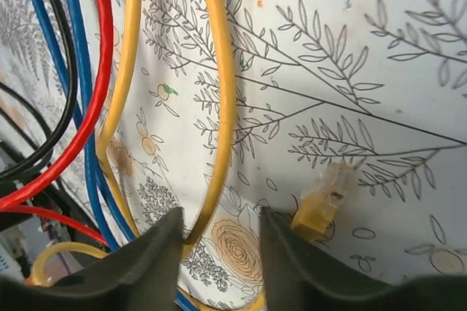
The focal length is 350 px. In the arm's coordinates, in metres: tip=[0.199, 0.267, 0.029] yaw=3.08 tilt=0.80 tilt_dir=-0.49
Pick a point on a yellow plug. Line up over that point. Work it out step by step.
Yellow plug: pixel (326, 195)
Going straight down, the gripper lands at: (244, 199)
Offset right in the image ≈ 0.039 m
Offset up in the image ≈ 0.023 m
Image right, in the arm's axes = (cos(yaw), sin(yaw)) = (cos(3.08), sin(3.08)) = (-0.998, 0.062)
Image up, in the arm's axes = (-sin(yaw), cos(yaw)) = (-0.062, -0.998)
Move = offset right × image right + offset up × image up = 0.039 × (-0.998, 0.062) + 0.023 × (-0.062, -0.998) = (-0.040, -0.021) m
Target = tip + move = (0.199, 0.267) + (-0.040, -0.021) = (0.159, 0.246) m
Distance to move = √((-0.040)² + (-0.021)²) = 0.045 m
Lined up already (within 0.02 m)? 0.045 ≥ 0.02, so no
